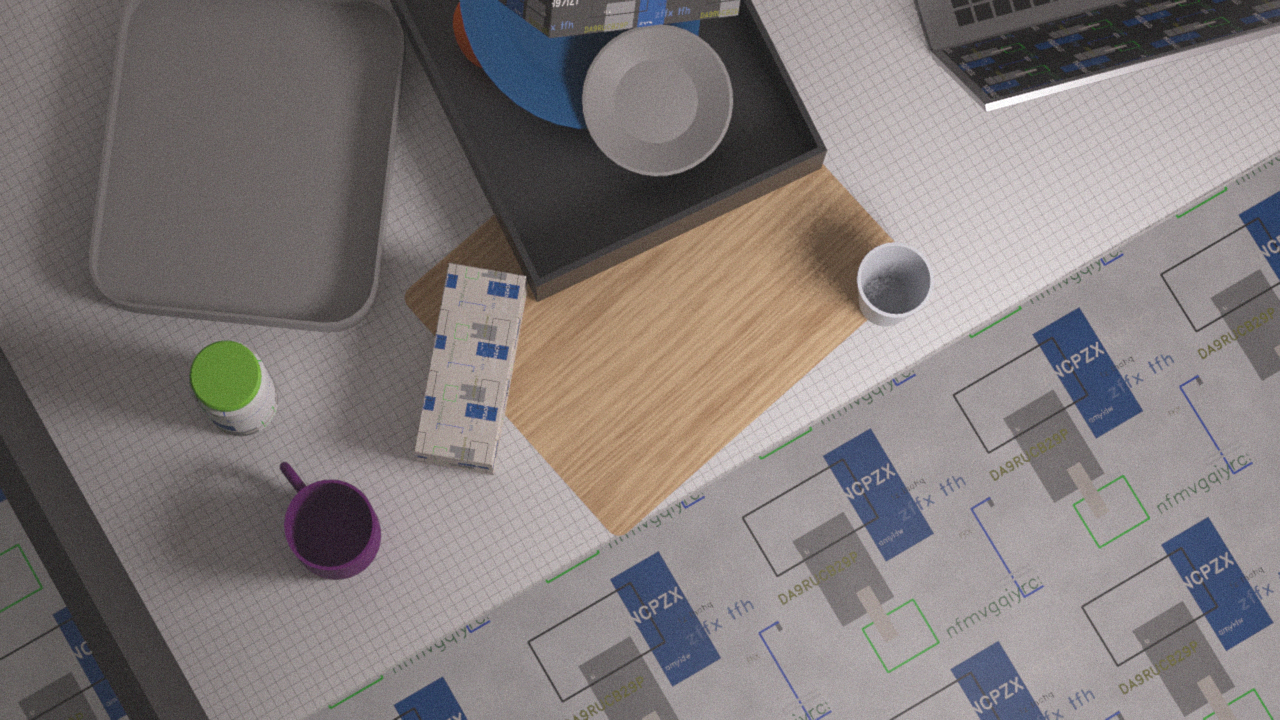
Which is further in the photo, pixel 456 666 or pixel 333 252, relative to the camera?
pixel 456 666

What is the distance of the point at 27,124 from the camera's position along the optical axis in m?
3.007

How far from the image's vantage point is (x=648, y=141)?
9.718 feet

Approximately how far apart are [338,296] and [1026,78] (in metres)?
0.673

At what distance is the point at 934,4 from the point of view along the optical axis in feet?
9.955

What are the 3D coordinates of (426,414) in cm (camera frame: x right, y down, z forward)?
(-19.5, 5.0, 289.6)

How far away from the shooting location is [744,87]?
3025mm

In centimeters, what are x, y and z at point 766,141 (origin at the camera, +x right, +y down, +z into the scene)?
(12.1, -20.8, 301.7)

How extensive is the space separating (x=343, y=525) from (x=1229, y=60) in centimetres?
95.7

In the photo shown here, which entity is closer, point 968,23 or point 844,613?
point 968,23

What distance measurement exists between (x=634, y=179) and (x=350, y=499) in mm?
405

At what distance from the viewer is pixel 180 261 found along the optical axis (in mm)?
2985

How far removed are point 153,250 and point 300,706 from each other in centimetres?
45.2

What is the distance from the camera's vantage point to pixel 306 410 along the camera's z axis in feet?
9.733

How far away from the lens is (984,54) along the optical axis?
2975mm

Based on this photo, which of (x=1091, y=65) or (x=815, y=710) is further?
(x=815, y=710)

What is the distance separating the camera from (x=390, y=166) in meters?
2.974

